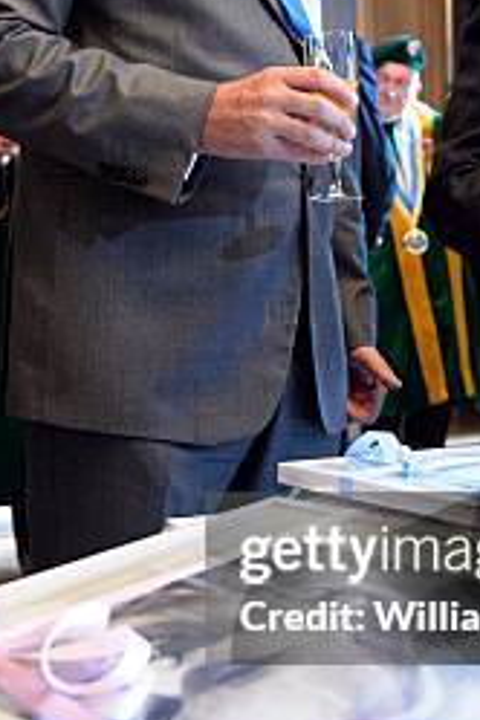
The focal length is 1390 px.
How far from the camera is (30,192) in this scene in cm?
119

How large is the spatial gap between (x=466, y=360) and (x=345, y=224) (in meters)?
2.16

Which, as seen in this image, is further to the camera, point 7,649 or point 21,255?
point 21,255

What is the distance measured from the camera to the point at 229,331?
1.16m

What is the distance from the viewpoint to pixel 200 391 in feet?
3.77

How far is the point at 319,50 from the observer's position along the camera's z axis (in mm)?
1064

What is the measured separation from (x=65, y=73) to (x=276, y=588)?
553 mm

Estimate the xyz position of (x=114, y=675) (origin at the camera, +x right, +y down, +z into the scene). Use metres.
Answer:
(-0.05, 0.12, 0.53)

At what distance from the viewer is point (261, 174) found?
1.17 metres

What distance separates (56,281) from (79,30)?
22 cm

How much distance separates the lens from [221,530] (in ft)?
2.36

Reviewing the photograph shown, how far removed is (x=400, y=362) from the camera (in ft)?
11.1

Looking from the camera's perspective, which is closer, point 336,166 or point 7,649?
point 7,649

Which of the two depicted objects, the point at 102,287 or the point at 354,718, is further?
the point at 102,287

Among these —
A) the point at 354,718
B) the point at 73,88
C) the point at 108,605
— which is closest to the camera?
the point at 354,718

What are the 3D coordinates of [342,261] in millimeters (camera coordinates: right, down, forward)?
(99, -95, 1330)

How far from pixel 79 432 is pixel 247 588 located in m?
0.54

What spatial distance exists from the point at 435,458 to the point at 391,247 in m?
2.53

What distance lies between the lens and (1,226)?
288 centimetres

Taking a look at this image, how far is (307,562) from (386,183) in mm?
824

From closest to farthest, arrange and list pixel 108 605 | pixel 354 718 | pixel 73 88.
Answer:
pixel 354 718 < pixel 108 605 < pixel 73 88

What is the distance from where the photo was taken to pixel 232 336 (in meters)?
1.16

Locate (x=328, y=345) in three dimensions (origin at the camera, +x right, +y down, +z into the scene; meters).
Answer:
(0.08, -0.01, 1.23)
